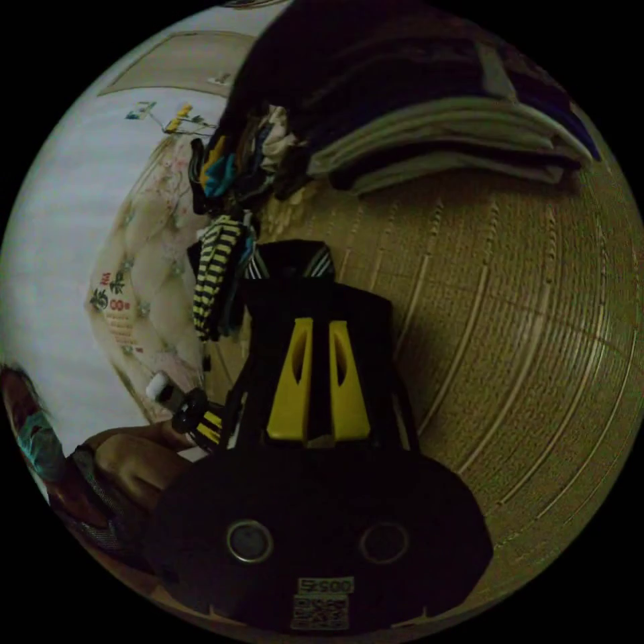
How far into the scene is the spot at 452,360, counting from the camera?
0.125 m.
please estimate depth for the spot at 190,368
The spot at 190,368 sits about 1.002 m away.
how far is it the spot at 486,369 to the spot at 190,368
1.309 m or so.
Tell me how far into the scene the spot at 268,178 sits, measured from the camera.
Approximately 0.402 m.
